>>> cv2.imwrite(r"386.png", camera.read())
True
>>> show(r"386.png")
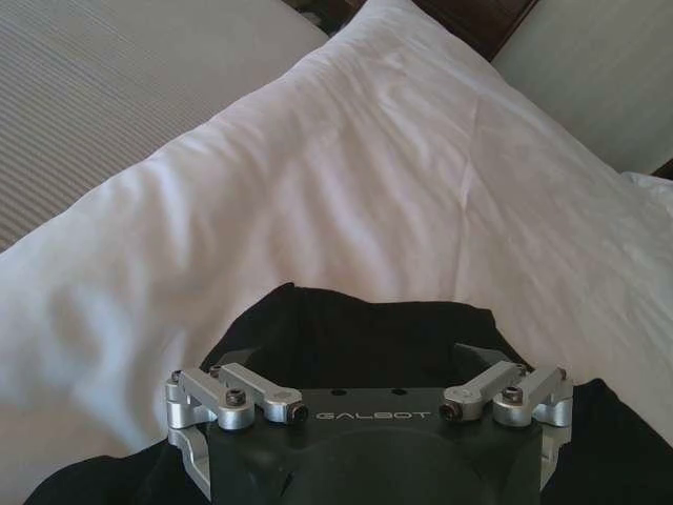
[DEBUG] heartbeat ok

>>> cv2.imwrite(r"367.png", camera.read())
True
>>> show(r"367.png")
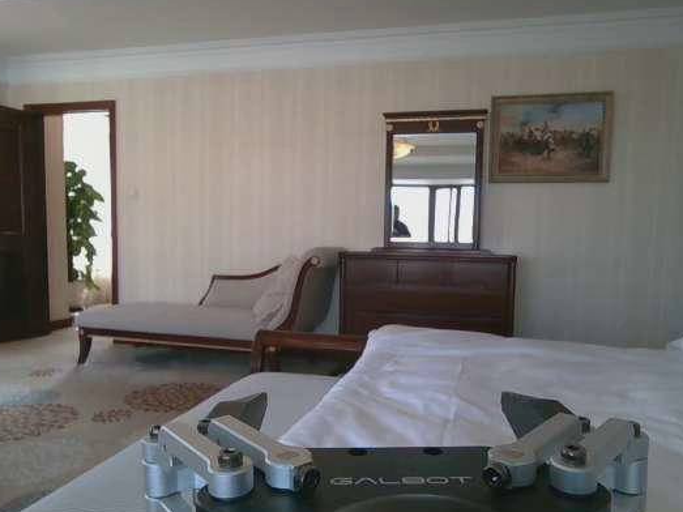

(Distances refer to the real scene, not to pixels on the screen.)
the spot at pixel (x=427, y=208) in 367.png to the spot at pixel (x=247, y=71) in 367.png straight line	177 centimetres
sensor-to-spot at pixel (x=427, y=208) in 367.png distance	375 centimetres
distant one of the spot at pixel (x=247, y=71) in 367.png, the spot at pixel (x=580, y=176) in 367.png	The spot at pixel (x=247, y=71) in 367.png
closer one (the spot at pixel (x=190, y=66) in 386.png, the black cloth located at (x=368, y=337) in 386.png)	The black cloth located at (x=368, y=337) in 386.png
